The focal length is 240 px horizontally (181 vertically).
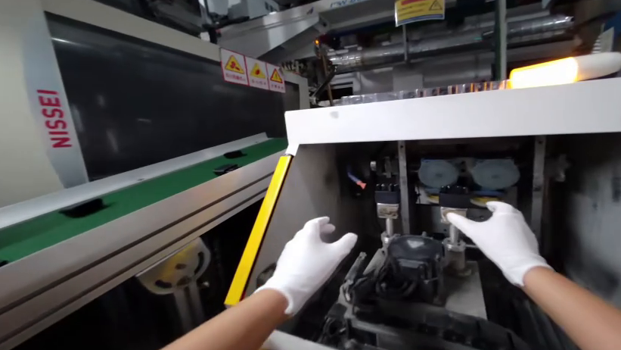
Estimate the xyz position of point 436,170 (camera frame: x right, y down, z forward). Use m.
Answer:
(0.298, -0.011, 0.527)

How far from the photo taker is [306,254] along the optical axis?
303 millimetres

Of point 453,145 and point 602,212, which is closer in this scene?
point 602,212

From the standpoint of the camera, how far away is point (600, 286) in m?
0.515

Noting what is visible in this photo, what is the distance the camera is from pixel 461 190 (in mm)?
397

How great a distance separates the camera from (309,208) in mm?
702

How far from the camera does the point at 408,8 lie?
1180mm

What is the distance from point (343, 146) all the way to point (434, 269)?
0.680m

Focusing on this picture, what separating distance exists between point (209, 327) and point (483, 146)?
79.7cm

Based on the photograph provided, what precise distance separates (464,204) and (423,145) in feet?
1.613

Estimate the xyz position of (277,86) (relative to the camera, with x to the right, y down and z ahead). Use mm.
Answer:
(-184, -677, 1399)

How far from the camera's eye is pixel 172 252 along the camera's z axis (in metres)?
0.501

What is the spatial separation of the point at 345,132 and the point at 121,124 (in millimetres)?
1116

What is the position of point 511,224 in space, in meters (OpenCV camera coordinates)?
(0.278, 0.093, 0.298)

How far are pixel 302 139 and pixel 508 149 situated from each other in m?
0.580

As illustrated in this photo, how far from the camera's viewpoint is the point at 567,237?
662 mm

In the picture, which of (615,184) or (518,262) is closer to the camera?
(518,262)

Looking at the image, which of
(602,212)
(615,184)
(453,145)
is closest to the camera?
(615,184)

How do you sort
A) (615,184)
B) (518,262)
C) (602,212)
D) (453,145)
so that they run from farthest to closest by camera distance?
(453,145) > (602,212) > (615,184) > (518,262)

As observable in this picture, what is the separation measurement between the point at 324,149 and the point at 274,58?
5.650 feet

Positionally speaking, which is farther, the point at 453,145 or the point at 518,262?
the point at 453,145

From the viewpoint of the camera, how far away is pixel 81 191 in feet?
2.565

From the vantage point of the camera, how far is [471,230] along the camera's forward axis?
321 millimetres
